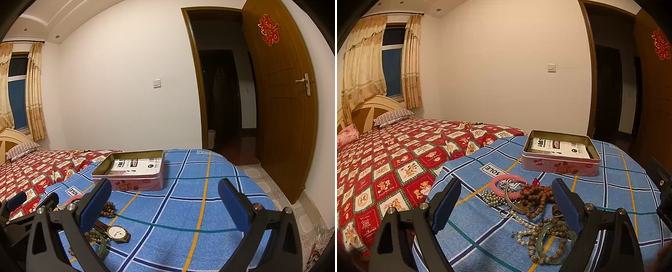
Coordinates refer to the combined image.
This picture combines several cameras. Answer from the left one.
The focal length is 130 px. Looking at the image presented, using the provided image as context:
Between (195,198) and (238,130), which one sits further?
(238,130)

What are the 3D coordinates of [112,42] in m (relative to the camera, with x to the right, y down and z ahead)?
(-0.698, -1.366, 1.234)

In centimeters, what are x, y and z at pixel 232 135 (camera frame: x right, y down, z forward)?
(165.5, -18.6, 274.7)

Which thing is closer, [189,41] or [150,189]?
[150,189]

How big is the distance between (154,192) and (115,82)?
1.535 meters

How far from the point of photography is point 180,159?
16.74 inches

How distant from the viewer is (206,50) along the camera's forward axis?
230.1 centimetres

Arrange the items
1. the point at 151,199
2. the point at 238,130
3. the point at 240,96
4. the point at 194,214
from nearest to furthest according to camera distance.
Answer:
1. the point at 194,214
2. the point at 151,199
3. the point at 240,96
4. the point at 238,130

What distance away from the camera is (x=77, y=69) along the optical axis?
1.455 m

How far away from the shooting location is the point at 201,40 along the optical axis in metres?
2.239

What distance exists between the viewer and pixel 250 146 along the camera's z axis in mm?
2071

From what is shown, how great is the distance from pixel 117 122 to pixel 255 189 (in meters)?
1.610

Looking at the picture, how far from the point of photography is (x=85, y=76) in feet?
4.800

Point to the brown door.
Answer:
[282, 104]

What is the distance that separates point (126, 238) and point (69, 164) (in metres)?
0.515

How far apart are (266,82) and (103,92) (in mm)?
1991

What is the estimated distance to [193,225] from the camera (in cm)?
17.8

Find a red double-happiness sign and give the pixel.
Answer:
[269,29]

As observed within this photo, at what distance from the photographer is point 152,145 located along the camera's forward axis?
1.554 meters
